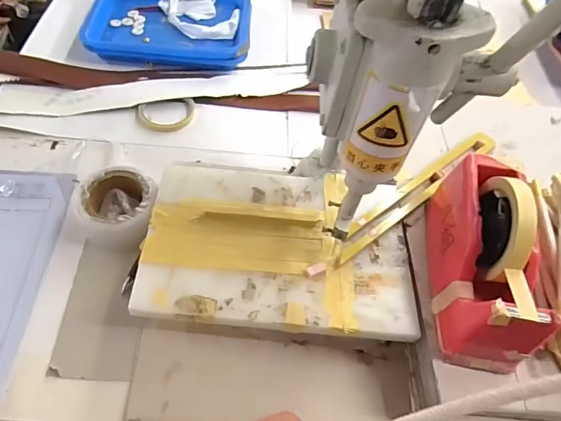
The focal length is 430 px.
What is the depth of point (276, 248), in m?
0.485
